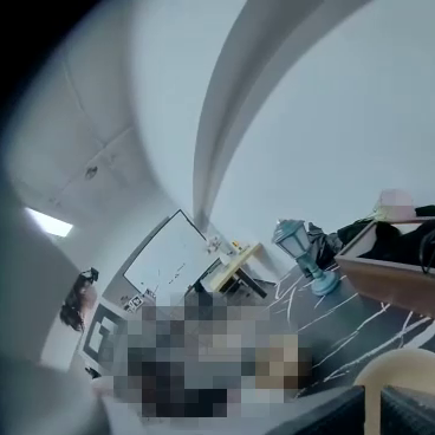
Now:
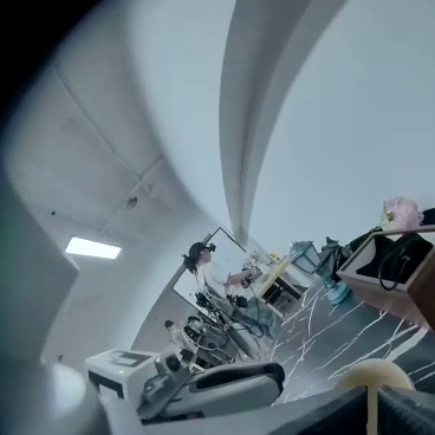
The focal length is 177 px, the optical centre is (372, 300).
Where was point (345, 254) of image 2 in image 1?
[331, 243]
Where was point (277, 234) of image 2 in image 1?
[241, 221]
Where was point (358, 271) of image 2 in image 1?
[361, 257]
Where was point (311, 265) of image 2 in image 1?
[300, 248]
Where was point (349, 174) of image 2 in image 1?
[340, 160]
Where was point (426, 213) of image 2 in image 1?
[418, 210]
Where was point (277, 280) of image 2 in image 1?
[237, 272]
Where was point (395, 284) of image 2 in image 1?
[427, 268]
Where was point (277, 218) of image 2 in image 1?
[246, 202]
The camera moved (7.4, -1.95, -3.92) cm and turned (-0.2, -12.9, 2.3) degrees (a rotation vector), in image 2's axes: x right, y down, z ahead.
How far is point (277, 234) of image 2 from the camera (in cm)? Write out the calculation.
In image 1: (241, 221)
Lens distortion: too large to triangulate
Estimated depth ≈ 151.0 cm
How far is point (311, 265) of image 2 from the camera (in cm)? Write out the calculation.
In image 1: (300, 248)
Lens distortion: too large to triangulate
Estimated depth ≈ 40.6 cm
